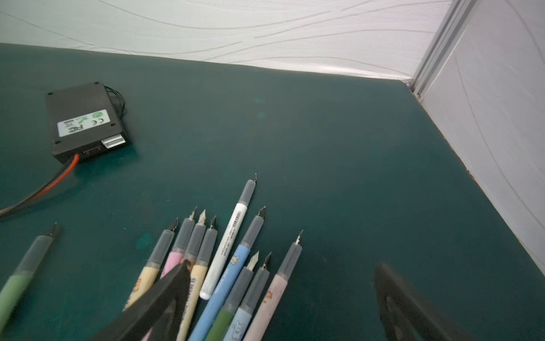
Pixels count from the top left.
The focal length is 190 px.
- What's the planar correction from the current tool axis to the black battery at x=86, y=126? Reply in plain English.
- The sideways and vertical offset from the gripper's axis to the black battery at x=86, y=126 is 23.9 centimetres to the left and 2.1 centimetres up.
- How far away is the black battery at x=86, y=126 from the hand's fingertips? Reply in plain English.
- Measured from the fingertips, the black battery at x=86, y=126 is 29.5 centimetres away.
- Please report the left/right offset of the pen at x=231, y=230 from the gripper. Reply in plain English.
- The lateral shift required before the jaws line up with the pen at x=231, y=230 is 4.6 centimetres to the left.
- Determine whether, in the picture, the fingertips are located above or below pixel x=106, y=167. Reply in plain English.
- The fingertips appear below pixel x=106, y=167 in the picture.
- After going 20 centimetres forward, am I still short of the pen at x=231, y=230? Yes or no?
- no
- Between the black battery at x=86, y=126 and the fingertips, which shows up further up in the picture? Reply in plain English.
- In the picture, the black battery at x=86, y=126 appears further up.
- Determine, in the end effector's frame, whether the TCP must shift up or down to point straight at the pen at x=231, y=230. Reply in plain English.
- To aim directly at the pen at x=231, y=230, the end effector must shift, in its own frame, down.
